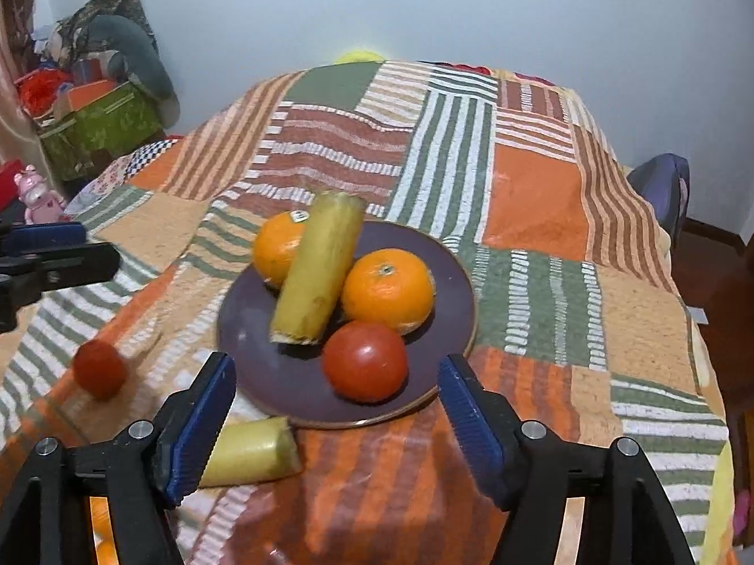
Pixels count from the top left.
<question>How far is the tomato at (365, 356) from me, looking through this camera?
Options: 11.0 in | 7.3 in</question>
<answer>7.3 in</answer>
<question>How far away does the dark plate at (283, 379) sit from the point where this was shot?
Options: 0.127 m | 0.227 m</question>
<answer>0.227 m</answer>
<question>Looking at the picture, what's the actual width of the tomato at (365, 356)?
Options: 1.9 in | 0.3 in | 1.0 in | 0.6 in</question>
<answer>1.9 in</answer>
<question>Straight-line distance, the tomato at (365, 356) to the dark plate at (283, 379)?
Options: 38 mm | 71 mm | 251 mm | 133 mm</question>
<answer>71 mm</answer>
